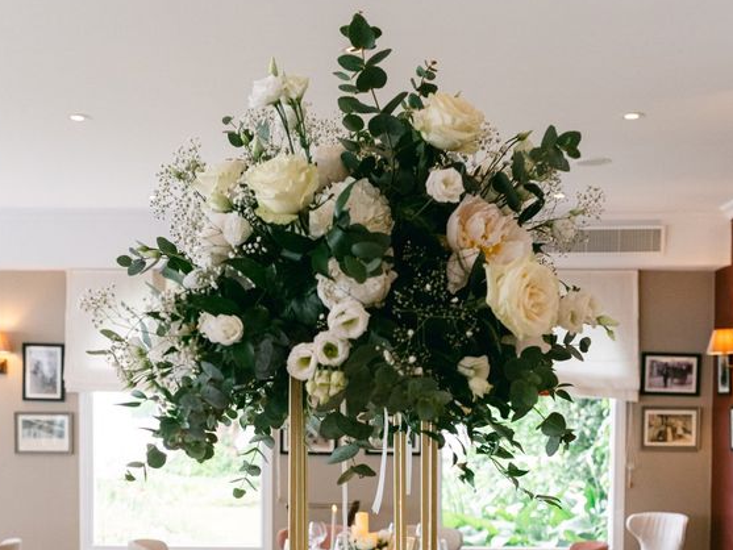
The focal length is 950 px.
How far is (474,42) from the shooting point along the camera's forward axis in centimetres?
330

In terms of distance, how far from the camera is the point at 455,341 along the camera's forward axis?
1.21 m

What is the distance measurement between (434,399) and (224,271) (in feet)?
1.10

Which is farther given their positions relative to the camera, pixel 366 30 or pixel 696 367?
pixel 696 367

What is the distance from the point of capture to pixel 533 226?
4.56 feet

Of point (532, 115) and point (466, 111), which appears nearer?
point (466, 111)

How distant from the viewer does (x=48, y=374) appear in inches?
282

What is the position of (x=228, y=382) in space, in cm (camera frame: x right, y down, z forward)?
(-18, 14, 124)

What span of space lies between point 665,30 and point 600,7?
339mm

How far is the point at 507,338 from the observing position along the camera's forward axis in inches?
48.5

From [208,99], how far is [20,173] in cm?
206

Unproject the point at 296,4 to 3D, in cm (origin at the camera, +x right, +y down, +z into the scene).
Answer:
(-22, -84, 295)

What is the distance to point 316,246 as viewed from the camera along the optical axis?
1218mm

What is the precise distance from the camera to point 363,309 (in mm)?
1171

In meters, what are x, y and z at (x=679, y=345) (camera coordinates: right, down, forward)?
(2.31, 0.52, 7.00)

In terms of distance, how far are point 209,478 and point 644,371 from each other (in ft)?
11.0

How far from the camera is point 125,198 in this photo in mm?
6458

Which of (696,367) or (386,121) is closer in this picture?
(386,121)

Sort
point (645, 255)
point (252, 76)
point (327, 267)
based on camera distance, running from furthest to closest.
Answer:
point (645, 255)
point (252, 76)
point (327, 267)

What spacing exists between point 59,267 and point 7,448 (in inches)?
57.2

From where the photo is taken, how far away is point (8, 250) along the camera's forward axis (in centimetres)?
684

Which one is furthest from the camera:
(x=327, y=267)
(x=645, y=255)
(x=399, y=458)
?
(x=645, y=255)

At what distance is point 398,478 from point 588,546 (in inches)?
182
